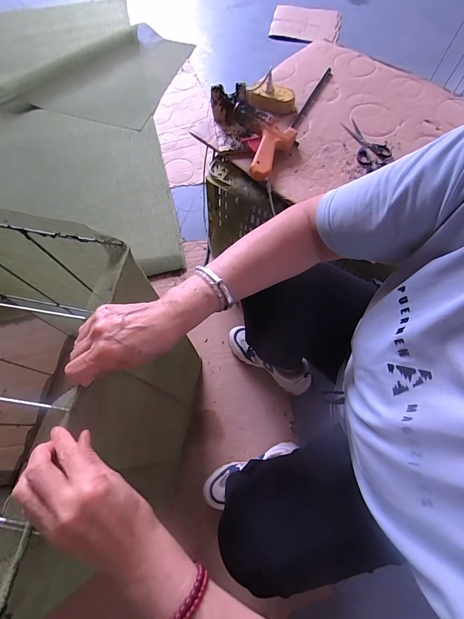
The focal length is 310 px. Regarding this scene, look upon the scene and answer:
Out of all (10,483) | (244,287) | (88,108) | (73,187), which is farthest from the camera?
(88,108)

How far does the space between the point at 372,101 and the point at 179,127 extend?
733 mm

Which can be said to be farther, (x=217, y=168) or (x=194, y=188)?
(x=194, y=188)

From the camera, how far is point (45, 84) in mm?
1223

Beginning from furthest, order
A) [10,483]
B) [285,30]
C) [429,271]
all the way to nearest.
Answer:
1. [285,30]
2. [10,483]
3. [429,271]

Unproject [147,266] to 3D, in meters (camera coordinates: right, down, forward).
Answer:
(-0.264, -0.135, 0.968)

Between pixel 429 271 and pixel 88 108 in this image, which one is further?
pixel 88 108

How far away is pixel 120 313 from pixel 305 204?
260mm

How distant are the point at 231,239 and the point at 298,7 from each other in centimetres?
144.6

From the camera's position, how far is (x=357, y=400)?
0.359 metres

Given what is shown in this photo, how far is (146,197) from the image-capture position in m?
1.081

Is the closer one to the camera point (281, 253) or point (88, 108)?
point (281, 253)

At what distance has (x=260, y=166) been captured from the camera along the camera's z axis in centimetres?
68.6

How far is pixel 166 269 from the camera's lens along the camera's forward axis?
38.41 inches

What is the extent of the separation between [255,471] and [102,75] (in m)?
1.521

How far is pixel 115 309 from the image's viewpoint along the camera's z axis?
0.327 meters

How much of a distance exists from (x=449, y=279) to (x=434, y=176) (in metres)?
0.085

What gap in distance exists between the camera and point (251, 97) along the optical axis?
773 mm

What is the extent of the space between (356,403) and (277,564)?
0.193 metres

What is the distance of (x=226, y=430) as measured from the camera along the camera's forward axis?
827 mm

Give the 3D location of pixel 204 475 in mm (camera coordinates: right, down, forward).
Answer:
(-70, 421, 787)

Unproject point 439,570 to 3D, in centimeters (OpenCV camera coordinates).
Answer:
(15.6, 19.5, 23.3)

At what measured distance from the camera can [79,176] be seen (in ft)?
3.618
